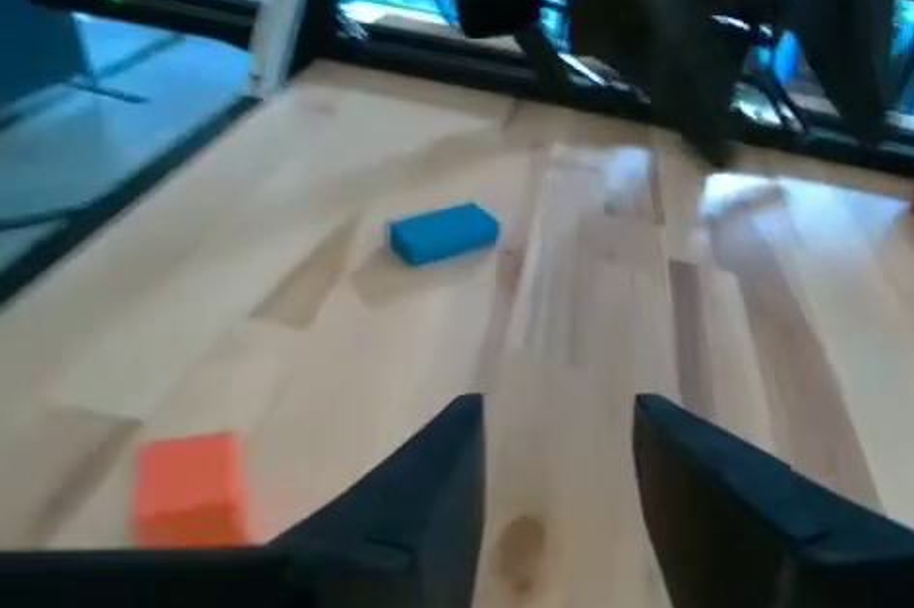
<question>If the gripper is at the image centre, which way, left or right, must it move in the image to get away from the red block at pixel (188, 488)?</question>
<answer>right</answer>
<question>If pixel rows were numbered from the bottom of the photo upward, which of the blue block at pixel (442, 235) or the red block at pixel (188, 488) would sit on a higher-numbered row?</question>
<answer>the blue block</answer>
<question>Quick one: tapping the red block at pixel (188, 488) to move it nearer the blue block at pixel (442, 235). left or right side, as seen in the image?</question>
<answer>left</answer>
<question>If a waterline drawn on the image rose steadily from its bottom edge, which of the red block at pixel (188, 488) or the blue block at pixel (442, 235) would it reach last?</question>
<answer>the blue block</answer>
